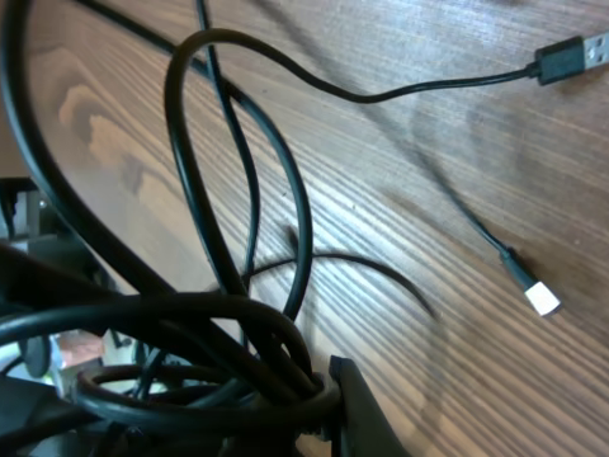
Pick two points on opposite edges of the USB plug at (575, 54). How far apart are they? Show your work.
Physical size ~ 1.5 cm
Edges: (570, 38), (582, 73)
Apparent size = sqrt((582 - 570)**2 + (73 - 38)**2) = 37 px
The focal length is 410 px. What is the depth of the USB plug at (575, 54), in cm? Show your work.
Depth = focal length * physical size / apparent size = 410 * 1.5 / 37 = 16.6 cm
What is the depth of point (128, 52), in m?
0.402
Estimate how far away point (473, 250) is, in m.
0.214
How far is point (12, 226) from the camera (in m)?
1.167
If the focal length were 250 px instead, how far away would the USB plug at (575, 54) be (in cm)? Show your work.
Depth = focal length * physical size / apparent size = 250 * 1.5 / 37 = 10.1 cm
